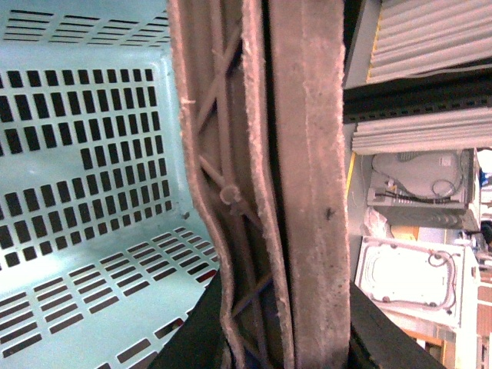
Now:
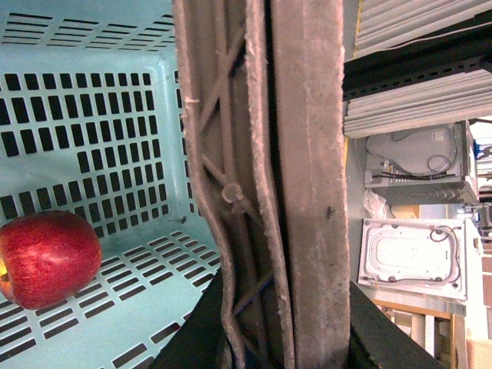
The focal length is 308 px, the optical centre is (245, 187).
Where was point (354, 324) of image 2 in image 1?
on the gripper
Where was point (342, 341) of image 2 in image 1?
on the gripper
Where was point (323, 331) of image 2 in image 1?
on the gripper
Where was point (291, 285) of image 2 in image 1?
on the gripper
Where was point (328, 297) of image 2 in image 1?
on the gripper
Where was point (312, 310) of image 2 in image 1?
on the gripper
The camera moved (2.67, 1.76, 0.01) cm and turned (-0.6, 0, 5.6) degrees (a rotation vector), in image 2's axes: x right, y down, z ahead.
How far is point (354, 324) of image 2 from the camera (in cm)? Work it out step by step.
Match in image 1: it moves with the camera, so can't triangulate
Depth ≈ 6.9 cm
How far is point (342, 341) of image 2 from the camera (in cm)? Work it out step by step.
Match in image 1: it moves with the camera, so can't triangulate
Depth ≈ 6.6 cm
